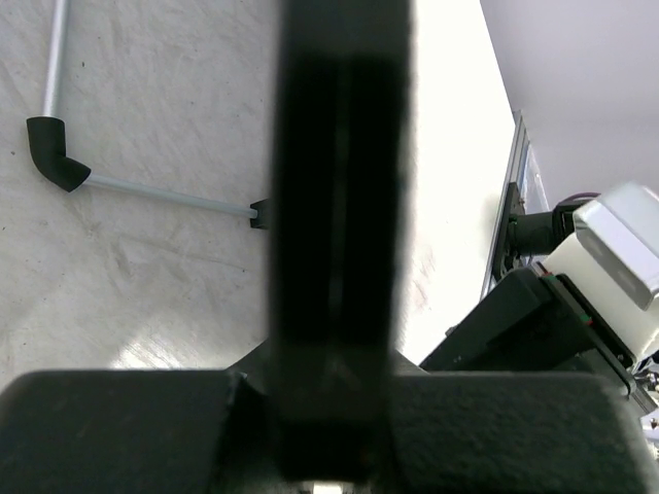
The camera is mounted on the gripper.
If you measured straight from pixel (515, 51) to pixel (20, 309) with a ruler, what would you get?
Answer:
Somewhere around 792mm.
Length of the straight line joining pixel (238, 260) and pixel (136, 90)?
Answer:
Somewhere around 87mm.
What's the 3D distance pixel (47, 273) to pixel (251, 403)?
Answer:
That's roughly 131mm.
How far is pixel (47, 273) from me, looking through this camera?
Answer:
That's 137mm.
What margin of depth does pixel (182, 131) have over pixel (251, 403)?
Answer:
141mm.
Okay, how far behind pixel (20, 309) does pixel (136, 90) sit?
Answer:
Pixel (136, 90) is 37mm farther back.
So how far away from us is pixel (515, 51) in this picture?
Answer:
Close to 693mm.
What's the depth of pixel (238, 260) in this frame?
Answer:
Looks like 202mm.
